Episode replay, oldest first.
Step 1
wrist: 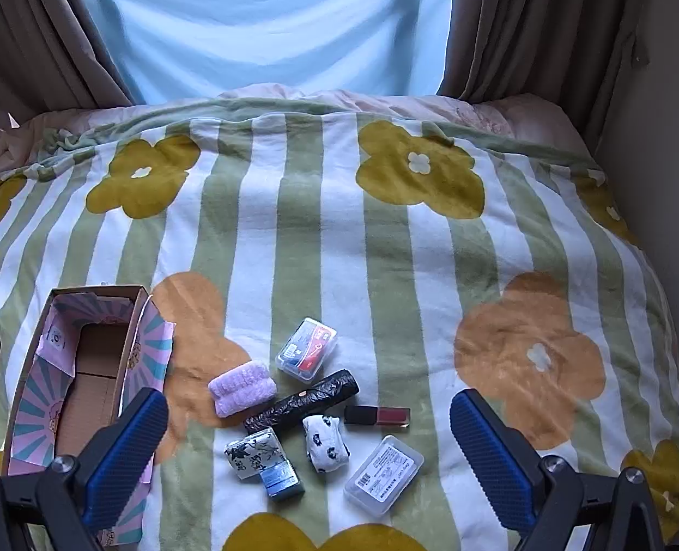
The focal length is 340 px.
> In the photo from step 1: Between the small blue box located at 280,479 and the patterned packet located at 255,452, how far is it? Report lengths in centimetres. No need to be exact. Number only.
4
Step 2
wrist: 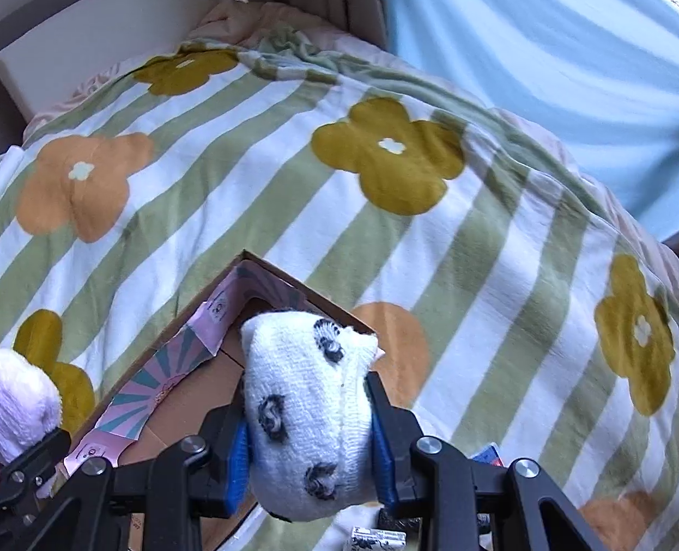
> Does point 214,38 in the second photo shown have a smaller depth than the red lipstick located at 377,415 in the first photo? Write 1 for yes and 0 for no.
0
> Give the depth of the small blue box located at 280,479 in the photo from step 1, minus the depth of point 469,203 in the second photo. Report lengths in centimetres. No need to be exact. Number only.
-18
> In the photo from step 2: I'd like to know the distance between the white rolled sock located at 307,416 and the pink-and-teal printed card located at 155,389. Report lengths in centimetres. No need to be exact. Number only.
31
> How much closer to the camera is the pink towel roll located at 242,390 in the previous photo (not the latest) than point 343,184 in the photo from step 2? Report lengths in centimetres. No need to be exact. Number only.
13
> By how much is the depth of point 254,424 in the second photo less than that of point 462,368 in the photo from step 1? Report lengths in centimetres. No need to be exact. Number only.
36
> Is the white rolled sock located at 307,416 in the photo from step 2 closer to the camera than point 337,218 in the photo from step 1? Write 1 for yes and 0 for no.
1
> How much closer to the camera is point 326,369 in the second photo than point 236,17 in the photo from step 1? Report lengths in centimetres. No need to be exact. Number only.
66
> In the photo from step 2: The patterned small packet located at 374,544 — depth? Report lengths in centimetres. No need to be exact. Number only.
27
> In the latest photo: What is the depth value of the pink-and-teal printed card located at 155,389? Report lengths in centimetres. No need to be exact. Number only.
31
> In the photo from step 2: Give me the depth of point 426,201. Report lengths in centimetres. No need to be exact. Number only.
48
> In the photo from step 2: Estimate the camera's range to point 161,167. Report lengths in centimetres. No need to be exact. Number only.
49
